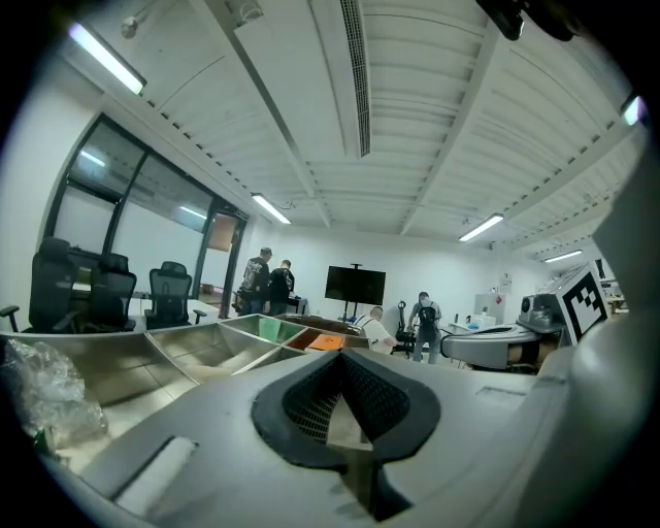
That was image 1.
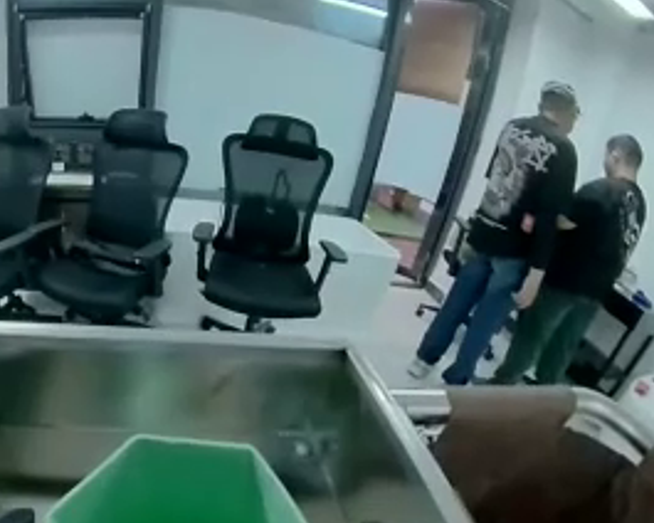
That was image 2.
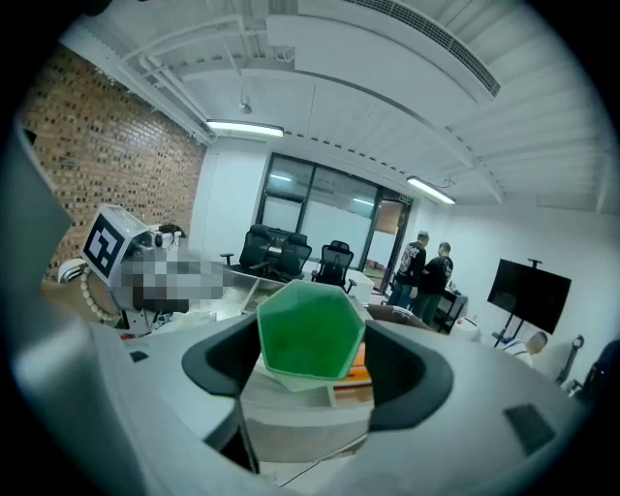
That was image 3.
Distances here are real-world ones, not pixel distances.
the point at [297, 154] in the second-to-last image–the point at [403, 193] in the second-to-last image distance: 5.9ft.
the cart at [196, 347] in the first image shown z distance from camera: 1.0ft.
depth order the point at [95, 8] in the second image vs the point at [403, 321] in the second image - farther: The point at [403, 321] in the second image.
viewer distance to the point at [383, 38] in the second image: 9.0ft.
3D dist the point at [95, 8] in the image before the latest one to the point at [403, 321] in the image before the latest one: 9.7ft.
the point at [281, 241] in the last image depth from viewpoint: 10.3ft.
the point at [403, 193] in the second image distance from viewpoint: 11.1ft.
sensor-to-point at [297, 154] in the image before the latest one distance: 5.8ft.
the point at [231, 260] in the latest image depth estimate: 9.3ft.
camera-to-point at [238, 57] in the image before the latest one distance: 7.9ft.
